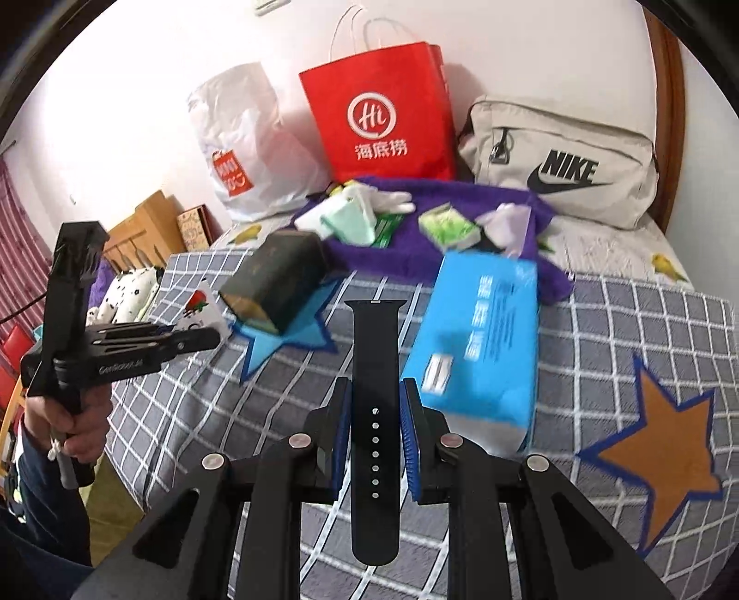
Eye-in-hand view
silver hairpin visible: No
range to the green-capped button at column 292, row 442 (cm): Green-capped button not visible
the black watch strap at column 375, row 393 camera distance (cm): 12
